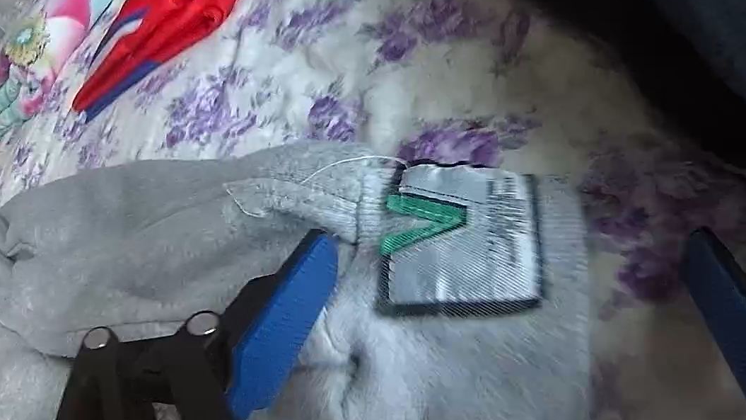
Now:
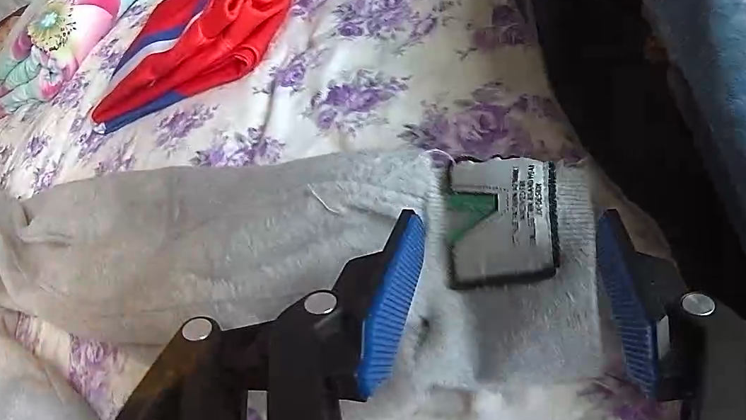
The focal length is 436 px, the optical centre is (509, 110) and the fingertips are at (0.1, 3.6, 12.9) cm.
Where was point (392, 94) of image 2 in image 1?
[350, 5]
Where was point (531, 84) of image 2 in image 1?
out of view
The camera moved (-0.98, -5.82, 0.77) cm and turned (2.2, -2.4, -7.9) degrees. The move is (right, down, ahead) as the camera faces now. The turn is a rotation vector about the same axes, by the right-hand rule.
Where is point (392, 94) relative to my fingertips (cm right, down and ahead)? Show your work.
Same point in image 1: (350, 5)
Lens distortion: too large to triangulate
Depth by eye ~ 25.4 cm
Right of the camera ~ -7.0 cm
Down from the camera ~ -0.9 cm
From the fingertips = (right, down, depth) - fingertips = (-7.0, -0.9, 25.4) - (0.1, 3.6, 12.9) = (-7.1, -4.5, 12.5) cm
Would the fingertips close on that exact spot? no
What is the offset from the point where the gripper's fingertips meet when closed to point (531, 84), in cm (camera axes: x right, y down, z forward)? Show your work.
Same point in image 1: out of view, so can't triangulate
Depth by eye ~ 24.0 cm
Right of the camera = (x - centre x) * depth / focal length = (531 - 509) * 24.0 / 436 = 1.2 cm
Down from the camera = (y - centre y) * depth / focal length = (84 - 110) * 24.0 / 436 = -1.4 cm
From the fingertips = (right, down, depth) - fingertips = (1.2, -1.4, 24.0) - (0.1, 3.6, 12.9) = (1.1, -5.0, 11.1) cm
Would the fingertips close on that exact spot? no
